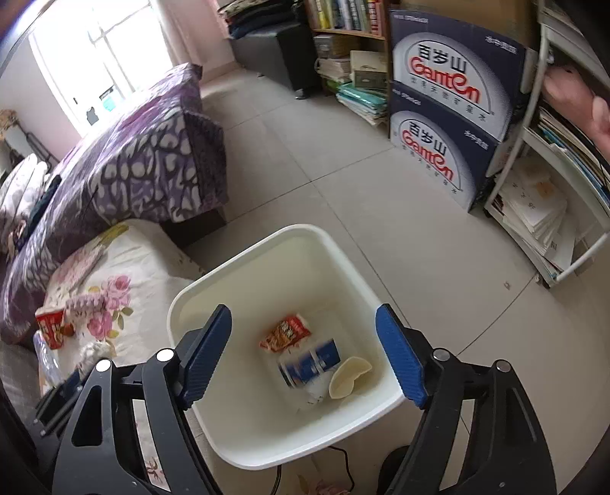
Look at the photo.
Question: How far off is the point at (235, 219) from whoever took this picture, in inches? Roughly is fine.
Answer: 27 in

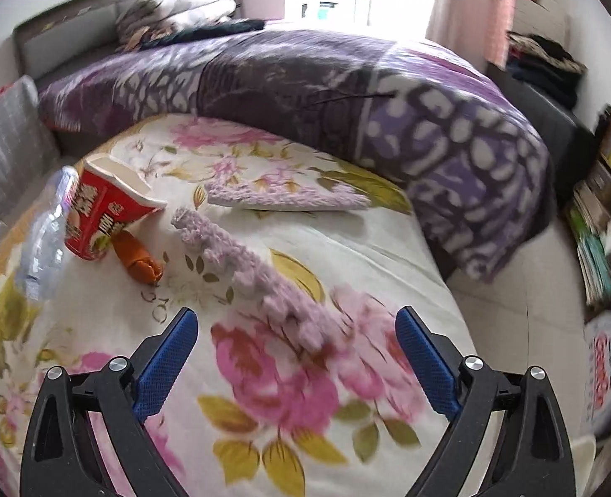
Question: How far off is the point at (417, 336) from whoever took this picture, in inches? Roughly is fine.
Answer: 4 in

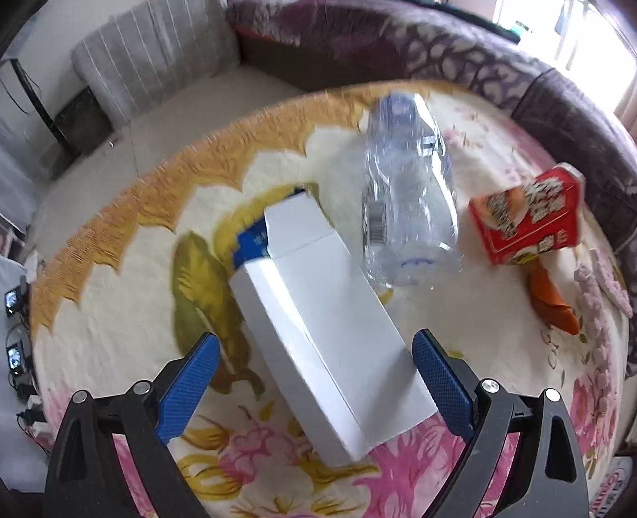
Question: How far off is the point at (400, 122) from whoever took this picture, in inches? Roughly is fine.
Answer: 6 in

